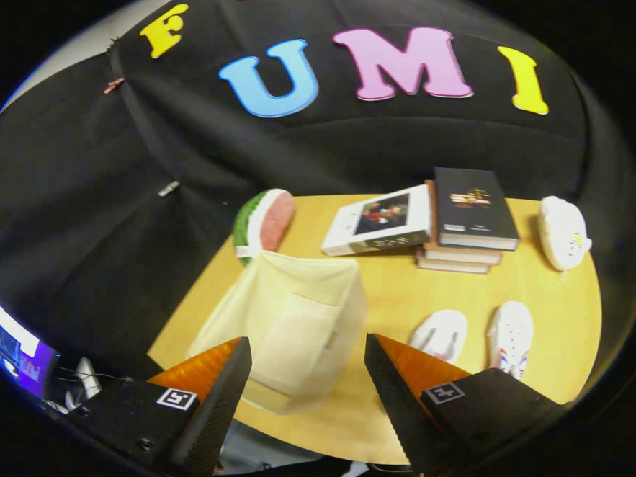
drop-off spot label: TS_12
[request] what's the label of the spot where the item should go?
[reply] the item should go to the spot labeled TS_12.
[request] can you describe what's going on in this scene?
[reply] a two-fingered gripper is reaching over a yellowish wooden table holding a cream fabric bin, some stacked books, a pair of white shoes, a watermelon-looking item and a white plush-like object. behind the table hangs a black cloth with big colorful letters on it.
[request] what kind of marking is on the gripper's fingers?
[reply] small black-and-white square tags
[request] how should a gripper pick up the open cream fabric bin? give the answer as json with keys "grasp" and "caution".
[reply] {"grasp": "pinch one of the upper side walls near the rim", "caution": "the sides look soft, so close gently and lift slowly"}
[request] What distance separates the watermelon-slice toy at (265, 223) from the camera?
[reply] Roughly 25.1 in
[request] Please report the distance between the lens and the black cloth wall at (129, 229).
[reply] Roughly 31.2 in
